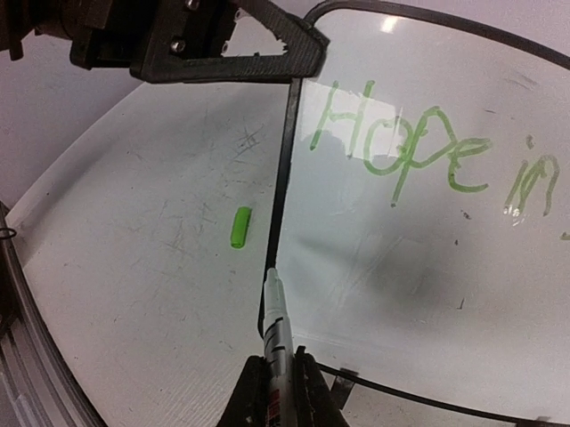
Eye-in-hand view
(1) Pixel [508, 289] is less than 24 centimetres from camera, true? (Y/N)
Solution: Y
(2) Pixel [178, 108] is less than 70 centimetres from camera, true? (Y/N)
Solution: Y
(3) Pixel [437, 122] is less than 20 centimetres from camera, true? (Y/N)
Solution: Y
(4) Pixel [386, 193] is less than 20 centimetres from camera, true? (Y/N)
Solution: Y
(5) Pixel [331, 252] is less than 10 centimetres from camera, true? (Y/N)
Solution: N
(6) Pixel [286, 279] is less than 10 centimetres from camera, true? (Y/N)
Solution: N
